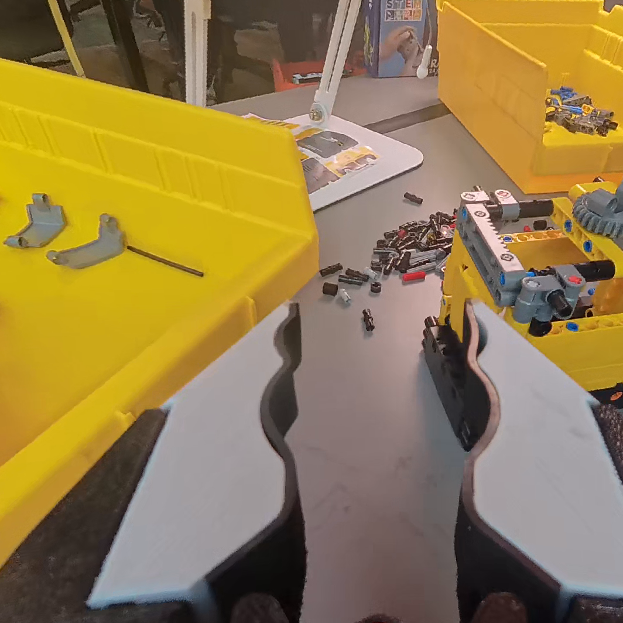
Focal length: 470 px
The camera is separated from the spot at (69, 209) by 0.376 m.
From the lens, the yellow bin seen at (168, 182) is about 0.310 m away.
The depth of the spot at (152, 441) is 0.089 m.
Measured point to point, the yellow bin seen at (168, 182) and the spot at (239, 88) are 2.516 m apart.
As for the spot at (615, 113) and the spot at (239, 88), the farther away is the spot at (239, 88).
Between the spot at (135, 167) and the spot at (601, 482), the one closer to the camera is the spot at (601, 482).
